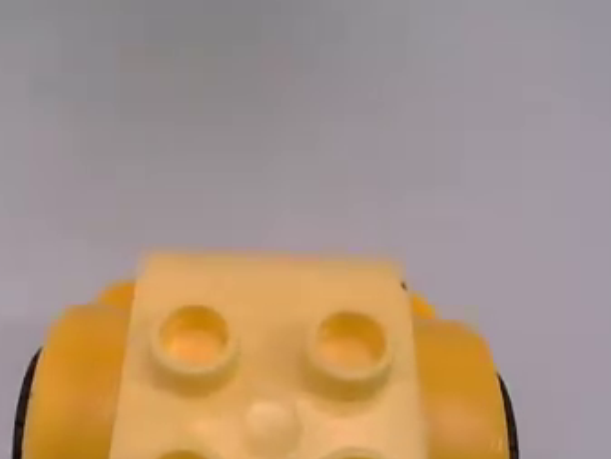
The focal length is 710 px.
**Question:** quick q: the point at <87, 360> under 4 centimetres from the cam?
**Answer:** nope

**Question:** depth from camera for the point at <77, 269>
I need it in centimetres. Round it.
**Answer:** About 13 centimetres from the camera.

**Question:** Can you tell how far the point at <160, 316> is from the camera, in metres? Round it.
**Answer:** Around 0.08 metres.

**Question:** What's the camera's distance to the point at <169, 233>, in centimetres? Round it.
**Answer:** Maybe 14 centimetres.

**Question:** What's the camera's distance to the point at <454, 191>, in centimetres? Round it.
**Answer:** 15 centimetres.

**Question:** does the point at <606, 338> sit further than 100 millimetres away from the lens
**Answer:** yep

